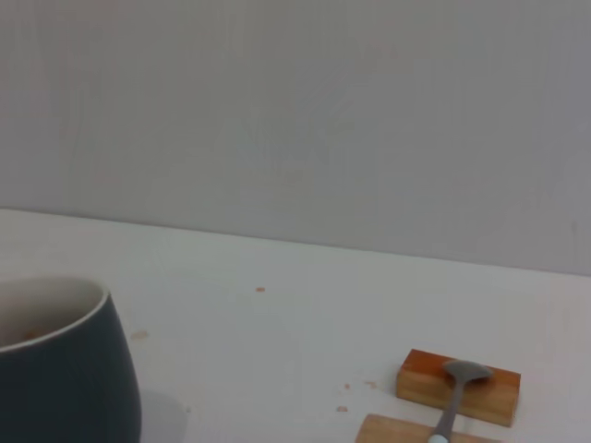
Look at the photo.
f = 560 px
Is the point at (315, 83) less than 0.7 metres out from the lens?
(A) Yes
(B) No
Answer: (A)
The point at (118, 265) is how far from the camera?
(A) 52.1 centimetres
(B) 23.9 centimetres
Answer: (A)
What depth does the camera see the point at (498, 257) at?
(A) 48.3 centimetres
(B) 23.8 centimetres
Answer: (A)
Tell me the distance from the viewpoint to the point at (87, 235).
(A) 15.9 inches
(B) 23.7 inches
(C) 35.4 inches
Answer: (B)
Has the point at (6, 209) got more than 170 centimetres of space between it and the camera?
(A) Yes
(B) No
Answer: (B)
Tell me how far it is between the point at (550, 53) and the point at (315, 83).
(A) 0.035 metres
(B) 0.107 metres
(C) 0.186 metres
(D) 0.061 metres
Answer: (C)
